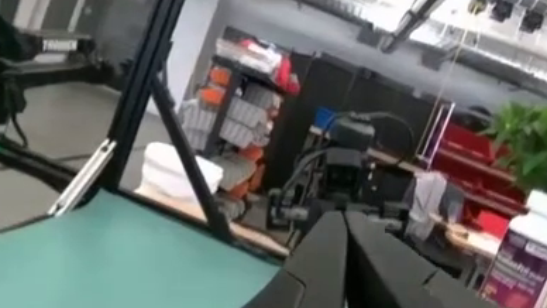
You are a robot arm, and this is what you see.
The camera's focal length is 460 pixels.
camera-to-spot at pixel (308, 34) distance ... 4.43 m
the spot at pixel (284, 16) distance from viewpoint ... 4.45 m
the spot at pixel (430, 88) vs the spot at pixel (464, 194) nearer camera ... the spot at pixel (464, 194)
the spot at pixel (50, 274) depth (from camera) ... 0.50 m
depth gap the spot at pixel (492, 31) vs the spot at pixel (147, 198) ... 3.29 m
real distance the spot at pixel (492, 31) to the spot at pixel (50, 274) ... 4.44 m
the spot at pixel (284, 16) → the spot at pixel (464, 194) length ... 2.40 m
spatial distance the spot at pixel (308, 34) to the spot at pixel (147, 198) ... 3.87 m
